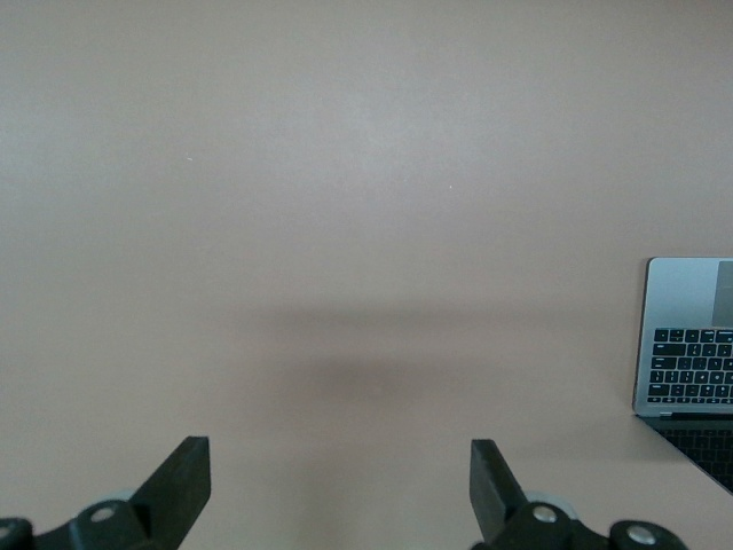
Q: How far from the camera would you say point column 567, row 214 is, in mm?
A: 547 mm
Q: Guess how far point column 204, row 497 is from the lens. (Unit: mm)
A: 146 mm
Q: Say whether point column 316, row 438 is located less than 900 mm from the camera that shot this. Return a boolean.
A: True
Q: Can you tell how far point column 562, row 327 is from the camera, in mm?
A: 569 mm
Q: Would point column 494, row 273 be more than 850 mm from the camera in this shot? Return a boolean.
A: False
